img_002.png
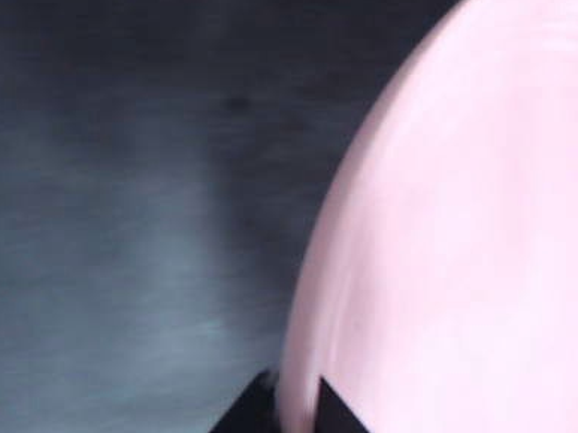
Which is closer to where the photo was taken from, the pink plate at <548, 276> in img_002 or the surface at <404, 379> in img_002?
surface at <404, 379> in img_002

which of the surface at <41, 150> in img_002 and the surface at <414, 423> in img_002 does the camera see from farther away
surface at <41, 150> in img_002

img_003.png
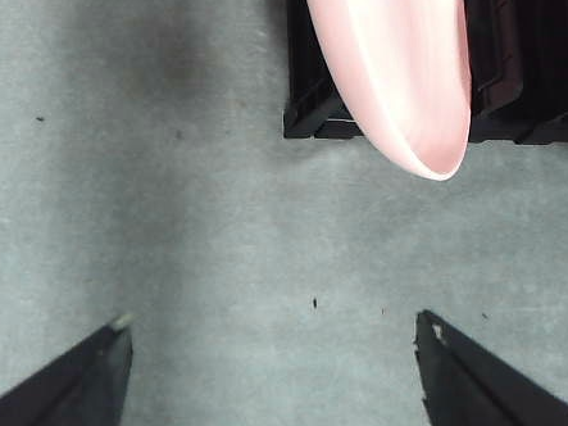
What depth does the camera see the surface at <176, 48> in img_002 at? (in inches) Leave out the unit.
8.4

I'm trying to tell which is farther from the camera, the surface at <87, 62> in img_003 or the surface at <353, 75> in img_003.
surface at <87, 62> in img_003

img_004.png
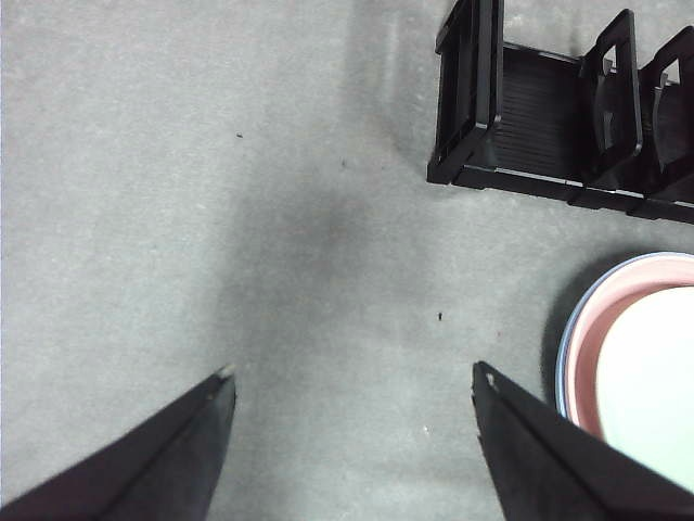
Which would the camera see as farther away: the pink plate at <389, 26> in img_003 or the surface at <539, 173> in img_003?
surface at <539, 173> in img_003

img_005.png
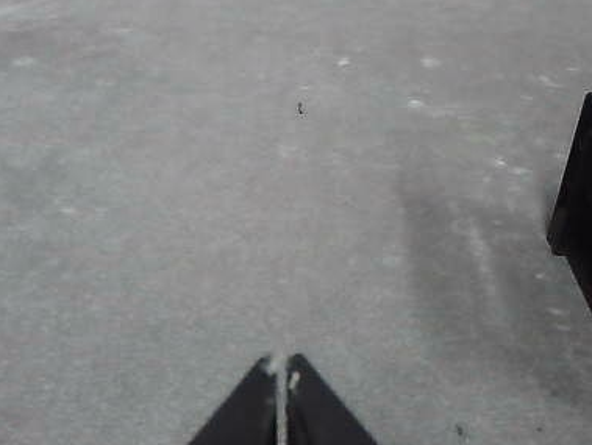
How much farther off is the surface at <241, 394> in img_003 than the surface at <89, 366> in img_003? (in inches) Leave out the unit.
8.7

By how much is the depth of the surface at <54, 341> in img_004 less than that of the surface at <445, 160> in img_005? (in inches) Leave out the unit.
5.1

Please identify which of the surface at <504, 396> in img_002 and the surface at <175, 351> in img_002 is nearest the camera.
surface at <504, 396> in img_002

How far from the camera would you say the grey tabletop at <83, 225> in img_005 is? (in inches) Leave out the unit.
14.1

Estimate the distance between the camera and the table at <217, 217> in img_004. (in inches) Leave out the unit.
12.5

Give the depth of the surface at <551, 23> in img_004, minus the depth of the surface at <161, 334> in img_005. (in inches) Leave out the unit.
4.6

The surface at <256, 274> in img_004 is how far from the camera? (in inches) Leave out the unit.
12.4

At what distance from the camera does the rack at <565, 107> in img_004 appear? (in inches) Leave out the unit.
15.1

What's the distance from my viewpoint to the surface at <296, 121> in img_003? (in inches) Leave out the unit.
12.9

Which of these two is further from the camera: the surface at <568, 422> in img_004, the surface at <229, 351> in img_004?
surface at <229, 351> in img_004

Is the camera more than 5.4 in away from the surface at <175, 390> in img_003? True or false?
True.

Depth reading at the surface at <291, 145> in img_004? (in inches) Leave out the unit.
13.4

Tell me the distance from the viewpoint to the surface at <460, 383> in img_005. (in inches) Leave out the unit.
10.8

